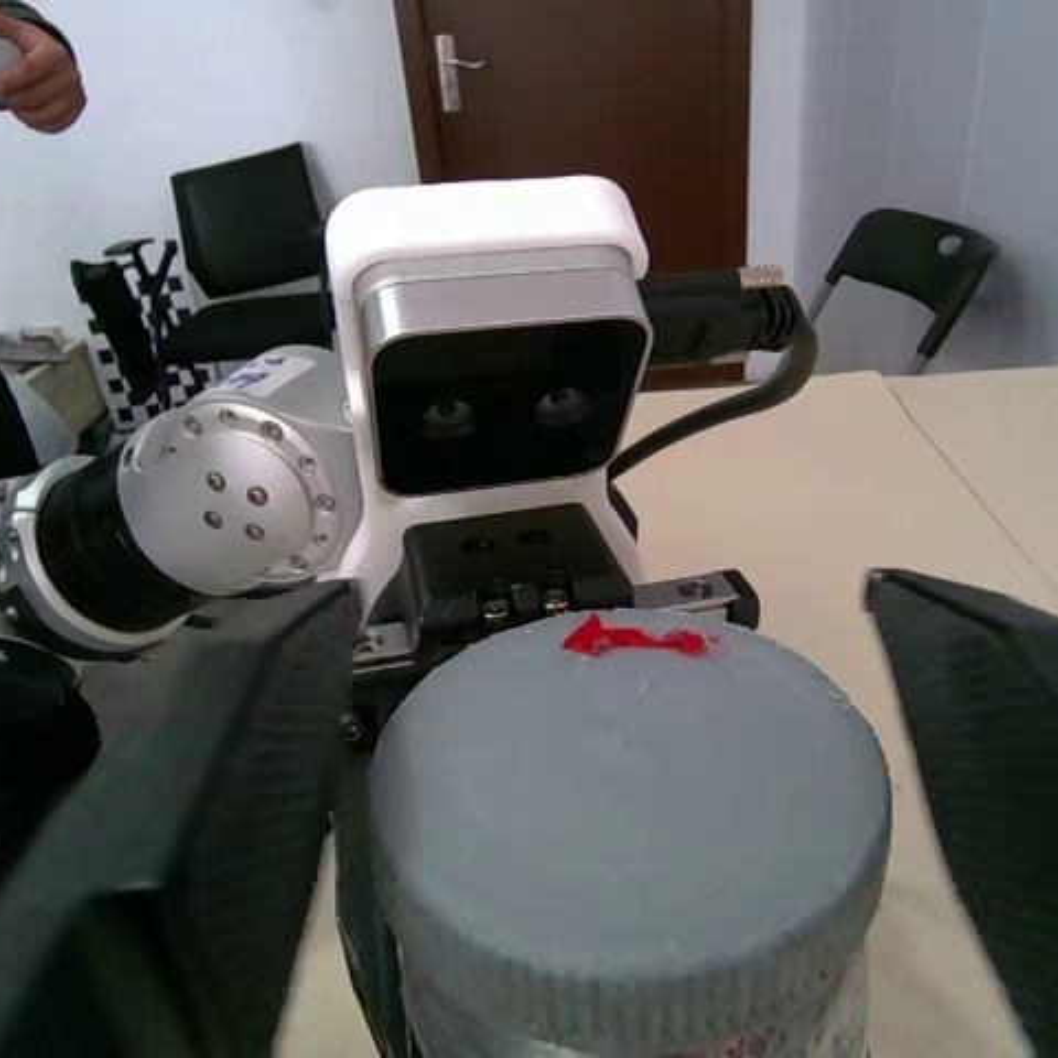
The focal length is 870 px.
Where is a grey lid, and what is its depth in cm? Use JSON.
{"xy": [631, 843], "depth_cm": 7.4}
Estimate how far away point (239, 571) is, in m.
0.25
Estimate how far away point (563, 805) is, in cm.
7.8
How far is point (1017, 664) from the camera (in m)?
0.07
